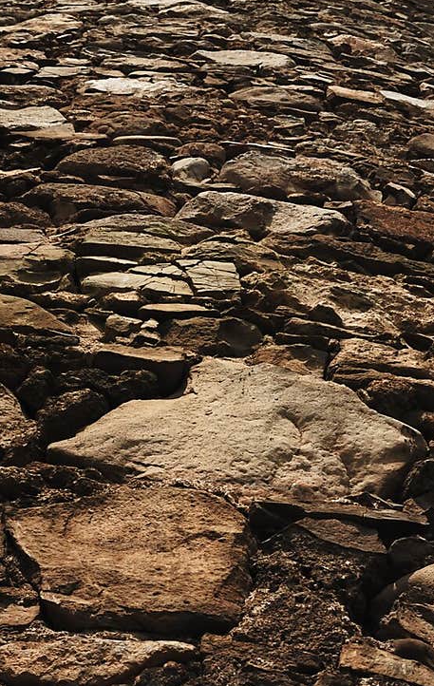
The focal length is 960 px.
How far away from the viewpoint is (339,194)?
2.54m

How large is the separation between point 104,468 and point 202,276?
63 centimetres

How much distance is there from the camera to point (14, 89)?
3.12m

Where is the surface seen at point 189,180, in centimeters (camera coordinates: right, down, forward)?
(-7, -41, 252)

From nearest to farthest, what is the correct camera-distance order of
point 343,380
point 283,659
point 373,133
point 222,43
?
point 283,659
point 343,380
point 373,133
point 222,43

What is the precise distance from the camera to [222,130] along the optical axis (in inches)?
111

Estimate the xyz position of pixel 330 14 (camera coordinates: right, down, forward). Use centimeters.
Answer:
(48, -137, 417)

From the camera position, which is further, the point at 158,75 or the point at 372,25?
the point at 372,25

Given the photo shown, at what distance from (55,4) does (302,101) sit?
163 centimetres

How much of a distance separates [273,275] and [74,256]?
1.43 feet

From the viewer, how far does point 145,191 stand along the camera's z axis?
245 centimetres

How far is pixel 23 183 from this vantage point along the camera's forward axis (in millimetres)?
2477

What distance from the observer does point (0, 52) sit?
355 centimetres

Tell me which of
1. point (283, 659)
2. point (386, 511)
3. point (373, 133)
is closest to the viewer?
point (283, 659)

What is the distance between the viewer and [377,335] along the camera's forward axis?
6.62ft

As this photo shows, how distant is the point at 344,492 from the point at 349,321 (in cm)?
54

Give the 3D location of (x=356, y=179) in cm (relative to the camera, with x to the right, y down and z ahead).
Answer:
(38, -44, 263)

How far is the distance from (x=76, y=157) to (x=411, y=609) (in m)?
1.61

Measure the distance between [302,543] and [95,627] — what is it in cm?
36

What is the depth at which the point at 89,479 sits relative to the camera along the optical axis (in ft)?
5.12

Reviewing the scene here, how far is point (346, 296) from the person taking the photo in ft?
7.01

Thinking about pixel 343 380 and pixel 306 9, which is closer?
pixel 343 380

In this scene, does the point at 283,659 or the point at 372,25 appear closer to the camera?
the point at 283,659
